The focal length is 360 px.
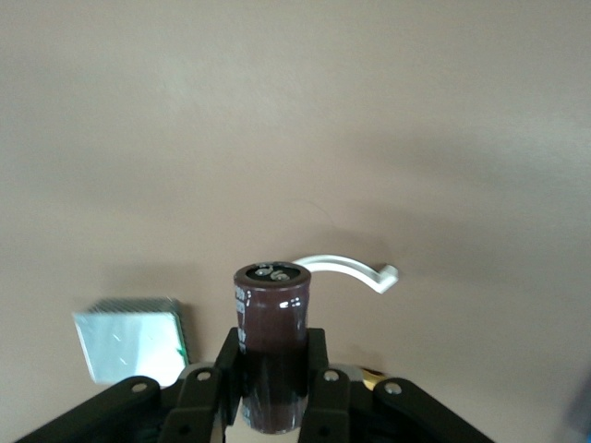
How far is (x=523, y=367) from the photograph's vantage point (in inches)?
16.07

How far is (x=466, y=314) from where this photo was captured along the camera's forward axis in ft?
1.310

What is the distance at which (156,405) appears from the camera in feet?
0.358

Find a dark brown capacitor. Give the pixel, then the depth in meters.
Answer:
[271,318], 0.128 meters

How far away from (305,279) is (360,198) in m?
0.256

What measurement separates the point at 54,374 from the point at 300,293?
1.788ft

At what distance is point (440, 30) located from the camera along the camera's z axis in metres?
0.327

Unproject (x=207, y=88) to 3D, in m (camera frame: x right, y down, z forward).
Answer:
(-0.094, -0.142, 0.369)

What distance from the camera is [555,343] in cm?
39.5

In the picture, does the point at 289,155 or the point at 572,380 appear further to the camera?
the point at 572,380

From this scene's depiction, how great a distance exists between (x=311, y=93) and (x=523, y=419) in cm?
45.2

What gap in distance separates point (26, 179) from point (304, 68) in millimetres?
354

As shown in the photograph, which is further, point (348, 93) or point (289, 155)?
point (289, 155)

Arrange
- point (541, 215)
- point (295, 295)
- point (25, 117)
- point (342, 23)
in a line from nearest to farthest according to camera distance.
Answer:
point (295, 295), point (342, 23), point (541, 215), point (25, 117)

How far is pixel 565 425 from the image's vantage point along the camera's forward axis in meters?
0.422

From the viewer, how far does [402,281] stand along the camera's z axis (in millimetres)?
398

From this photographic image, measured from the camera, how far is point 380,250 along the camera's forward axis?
0.392 metres

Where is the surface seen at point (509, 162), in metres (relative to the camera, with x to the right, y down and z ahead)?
(0.208, -0.062, 0.350)
